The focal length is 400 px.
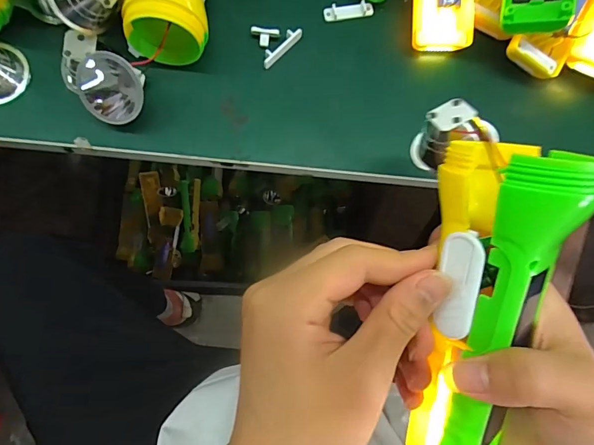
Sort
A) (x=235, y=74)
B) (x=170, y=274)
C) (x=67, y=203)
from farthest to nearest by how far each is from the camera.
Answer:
(x=67, y=203)
(x=170, y=274)
(x=235, y=74)

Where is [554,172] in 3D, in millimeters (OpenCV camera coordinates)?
(92, -18, 144)

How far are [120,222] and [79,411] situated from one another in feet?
2.170

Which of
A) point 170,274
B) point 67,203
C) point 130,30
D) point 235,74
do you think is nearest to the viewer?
point 130,30

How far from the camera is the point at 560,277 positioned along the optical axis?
832 millimetres

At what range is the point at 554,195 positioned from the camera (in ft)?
0.478

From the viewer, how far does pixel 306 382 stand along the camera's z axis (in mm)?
153

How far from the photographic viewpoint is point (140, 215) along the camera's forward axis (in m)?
0.964

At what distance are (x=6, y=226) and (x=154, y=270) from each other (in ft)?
1.380

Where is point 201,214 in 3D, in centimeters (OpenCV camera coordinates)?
(-23.4, -1.9, 97.9)

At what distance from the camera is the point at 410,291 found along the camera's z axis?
16.7 centimetres

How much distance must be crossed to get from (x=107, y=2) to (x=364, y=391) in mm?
255

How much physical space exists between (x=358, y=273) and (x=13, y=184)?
1126mm

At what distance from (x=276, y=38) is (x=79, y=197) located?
0.932 metres

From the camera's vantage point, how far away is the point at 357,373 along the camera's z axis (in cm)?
15.5

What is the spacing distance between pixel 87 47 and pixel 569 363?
1.026 feet

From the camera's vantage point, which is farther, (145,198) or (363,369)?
(145,198)

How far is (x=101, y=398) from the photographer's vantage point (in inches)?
16.69

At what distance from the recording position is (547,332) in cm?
17.9

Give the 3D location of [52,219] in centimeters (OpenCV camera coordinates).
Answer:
(-63.6, -0.7, 103.8)

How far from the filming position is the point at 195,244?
37.38 inches

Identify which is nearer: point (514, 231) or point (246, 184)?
point (514, 231)

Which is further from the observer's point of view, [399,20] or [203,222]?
[203,222]
